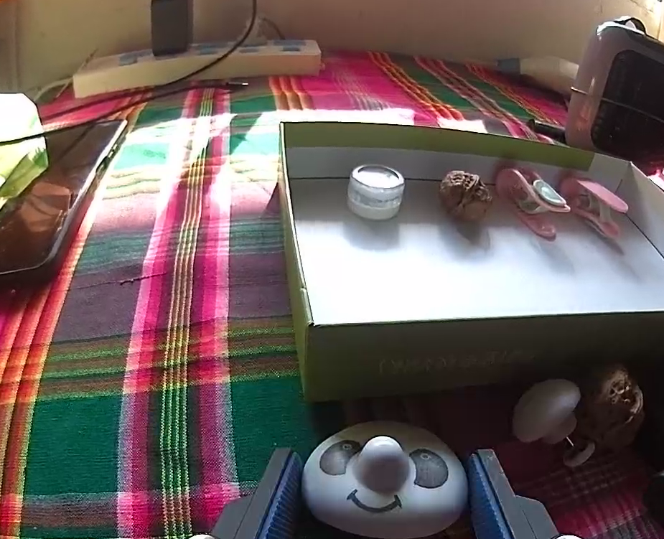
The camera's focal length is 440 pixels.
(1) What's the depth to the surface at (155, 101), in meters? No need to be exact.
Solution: 0.35 meters
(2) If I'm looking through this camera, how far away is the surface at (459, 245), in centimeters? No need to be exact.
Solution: 21 centimeters
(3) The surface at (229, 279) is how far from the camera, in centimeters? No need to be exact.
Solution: 18 centimeters
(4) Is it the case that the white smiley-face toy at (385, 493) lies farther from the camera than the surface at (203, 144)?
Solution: no
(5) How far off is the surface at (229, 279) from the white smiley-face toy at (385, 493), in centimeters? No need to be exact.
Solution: 11 centimeters
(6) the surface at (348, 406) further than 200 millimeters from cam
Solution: no
